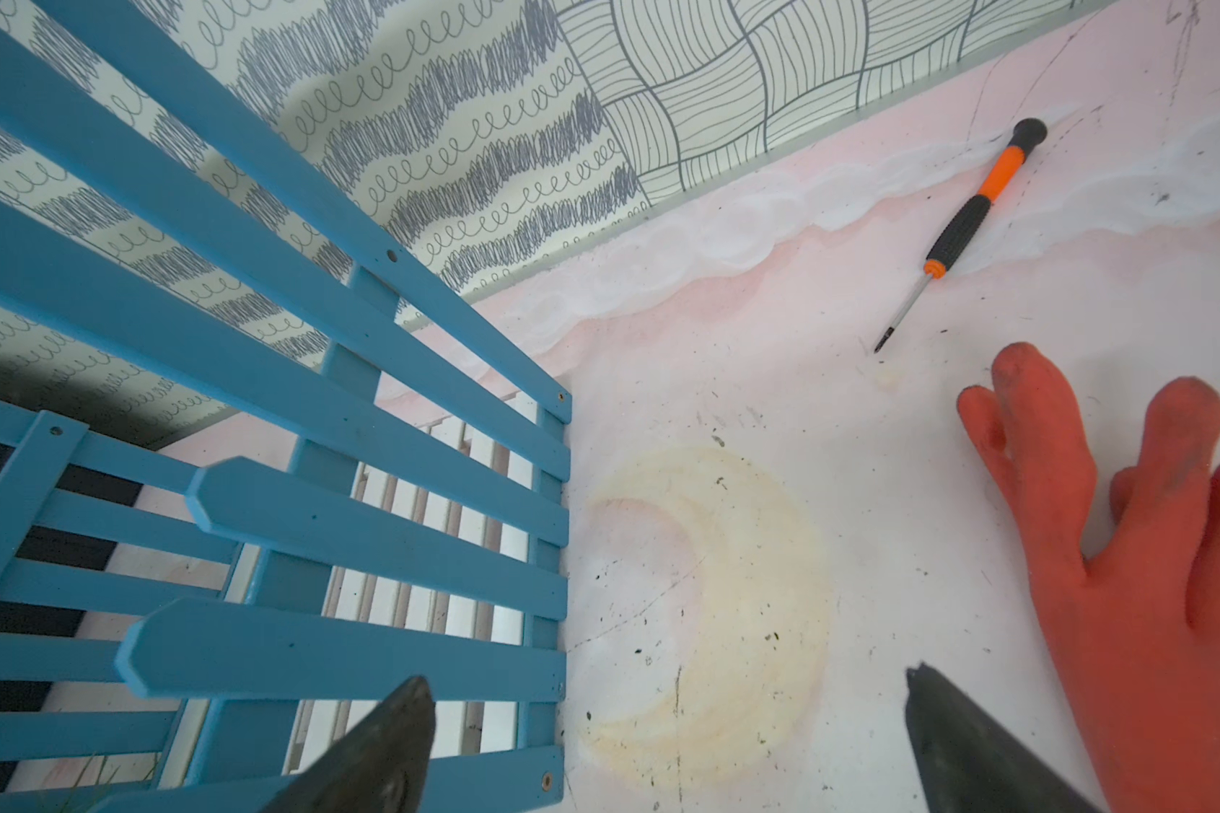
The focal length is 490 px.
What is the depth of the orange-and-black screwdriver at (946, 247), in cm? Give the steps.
Physical size: about 13.9 cm
Endpoints: (876, 344), (1038, 120)
Size in pixels = sqrt((1038 - 876)^2 + (344 - 120)^2) = 276 px
Depth = focal length * physical size / size in pixels = 490 * 13.9 / 276 = 24.7 cm
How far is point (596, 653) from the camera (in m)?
0.245
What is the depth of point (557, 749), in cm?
22.7
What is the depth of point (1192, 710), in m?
0.137
